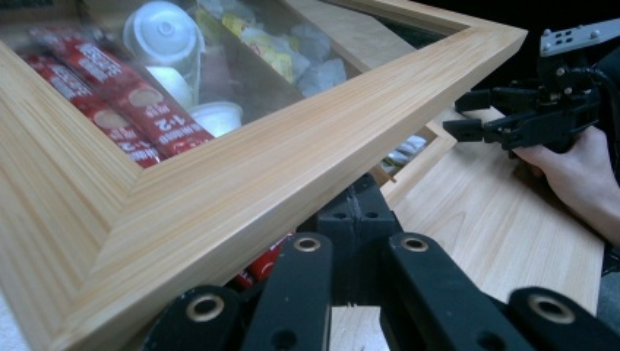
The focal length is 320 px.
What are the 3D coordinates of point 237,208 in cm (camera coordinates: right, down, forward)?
(-1.6, 0.7, 7.1)

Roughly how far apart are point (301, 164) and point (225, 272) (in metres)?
0.032

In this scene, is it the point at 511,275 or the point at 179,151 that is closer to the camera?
the point at 179,151

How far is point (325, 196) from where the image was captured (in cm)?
8.6

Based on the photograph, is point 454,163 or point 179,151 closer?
point 179,151

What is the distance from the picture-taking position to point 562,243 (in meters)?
0.314

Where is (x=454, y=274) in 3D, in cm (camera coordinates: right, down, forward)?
(2.8, 1.9, 6.1)

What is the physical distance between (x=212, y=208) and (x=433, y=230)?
0.241 m

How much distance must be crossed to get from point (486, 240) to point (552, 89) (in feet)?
0.518

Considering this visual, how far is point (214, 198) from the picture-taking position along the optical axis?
0.238 feet

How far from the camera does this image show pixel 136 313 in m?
0.055

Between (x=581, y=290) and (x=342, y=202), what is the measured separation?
0.319m

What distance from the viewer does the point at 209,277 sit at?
6.6cm

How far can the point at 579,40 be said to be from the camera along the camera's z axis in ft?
0.893

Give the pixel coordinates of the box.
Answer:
(421, 85)

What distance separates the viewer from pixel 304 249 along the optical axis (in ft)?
0.231

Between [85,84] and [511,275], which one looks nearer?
[85,84]

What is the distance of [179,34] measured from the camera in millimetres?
205
